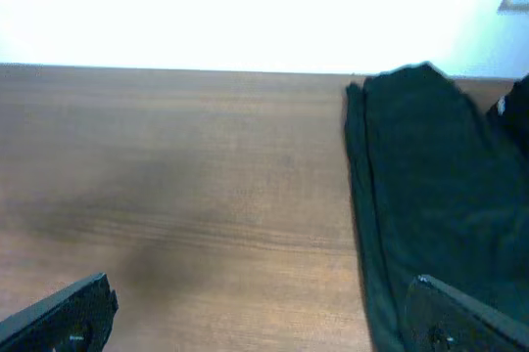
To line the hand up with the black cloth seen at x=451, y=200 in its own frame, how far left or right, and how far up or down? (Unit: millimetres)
The gripper should go 252mm to the right and 135mm down.

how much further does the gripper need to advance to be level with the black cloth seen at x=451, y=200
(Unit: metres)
Still 0.298m.

